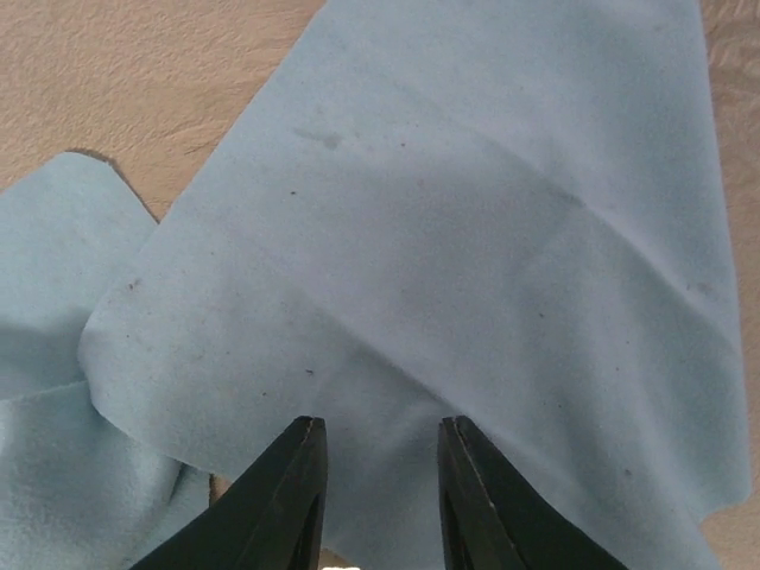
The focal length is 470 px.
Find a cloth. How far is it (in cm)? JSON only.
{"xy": [460, 213], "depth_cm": 9.6}
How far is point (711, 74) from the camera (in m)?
0.10
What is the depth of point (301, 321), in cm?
9.7
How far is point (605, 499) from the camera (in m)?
0.10
